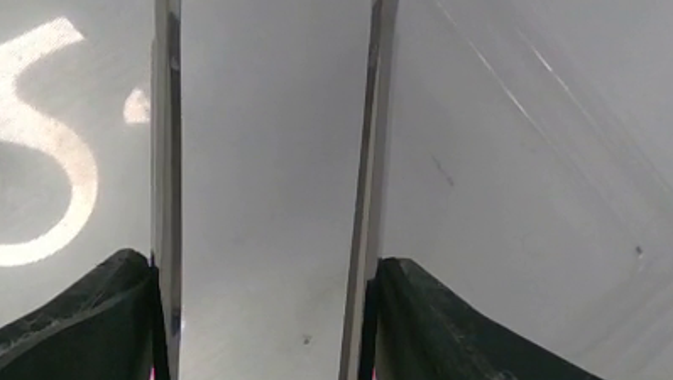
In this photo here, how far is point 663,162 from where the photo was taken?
30.0cm

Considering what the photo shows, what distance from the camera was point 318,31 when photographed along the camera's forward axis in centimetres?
26.6

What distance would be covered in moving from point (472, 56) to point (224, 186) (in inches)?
4.14

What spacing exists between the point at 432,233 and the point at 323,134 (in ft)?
0.190

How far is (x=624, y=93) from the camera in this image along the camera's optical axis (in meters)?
0.292

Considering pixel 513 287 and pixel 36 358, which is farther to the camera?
pixel 513 287

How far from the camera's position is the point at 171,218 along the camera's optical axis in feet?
0.866

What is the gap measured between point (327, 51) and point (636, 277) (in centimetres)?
15.7

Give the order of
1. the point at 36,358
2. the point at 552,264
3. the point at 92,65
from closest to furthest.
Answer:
the point at 36,358 → the point at 92,65 → the point at 552,264

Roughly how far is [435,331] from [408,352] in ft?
0.038

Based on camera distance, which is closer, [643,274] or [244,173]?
[244,173]

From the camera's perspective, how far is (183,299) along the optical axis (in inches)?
10.67

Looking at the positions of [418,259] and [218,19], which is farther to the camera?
[418,259]

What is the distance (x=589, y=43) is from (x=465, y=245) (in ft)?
0.298

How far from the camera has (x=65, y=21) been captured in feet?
0.815

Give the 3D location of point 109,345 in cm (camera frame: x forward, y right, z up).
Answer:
(10.6, -3.4, -2.3)

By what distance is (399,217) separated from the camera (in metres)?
0.282

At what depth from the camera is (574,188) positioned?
0.967 ft

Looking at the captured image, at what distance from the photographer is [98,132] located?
0.842 feet

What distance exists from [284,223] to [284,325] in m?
0.040

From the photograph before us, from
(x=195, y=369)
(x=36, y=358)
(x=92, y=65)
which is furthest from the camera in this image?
(x=195, y=369)

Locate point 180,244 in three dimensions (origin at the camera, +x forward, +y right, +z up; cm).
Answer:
(26.7, -5.8, -2.0)

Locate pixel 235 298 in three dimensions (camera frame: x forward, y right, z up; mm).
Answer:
(276, -39, -41)
